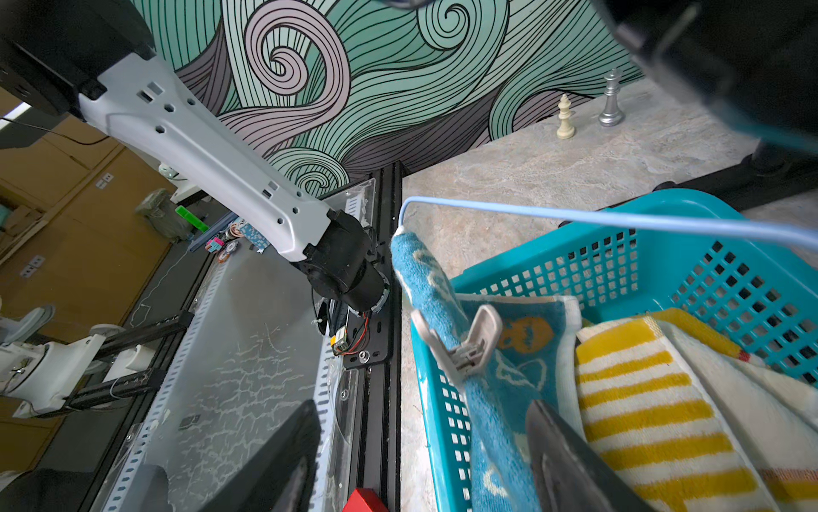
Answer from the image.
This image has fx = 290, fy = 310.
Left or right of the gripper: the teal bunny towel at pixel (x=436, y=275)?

Looks like right.

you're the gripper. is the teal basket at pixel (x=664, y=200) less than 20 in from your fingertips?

Yep

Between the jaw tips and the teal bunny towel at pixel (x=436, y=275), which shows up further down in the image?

In the image, the jaw tips appear further down.

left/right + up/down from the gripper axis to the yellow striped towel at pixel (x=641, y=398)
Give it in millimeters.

It's 143 mm right and 71 mm down.

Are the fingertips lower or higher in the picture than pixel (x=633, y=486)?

In the picture, the fingertips appear higher than pixel (x=633, y=486).

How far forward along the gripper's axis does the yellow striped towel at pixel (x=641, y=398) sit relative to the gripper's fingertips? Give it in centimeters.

It's 6.4 cm.

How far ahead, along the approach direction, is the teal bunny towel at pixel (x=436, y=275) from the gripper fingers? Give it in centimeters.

About 9.1 cm, forward only.

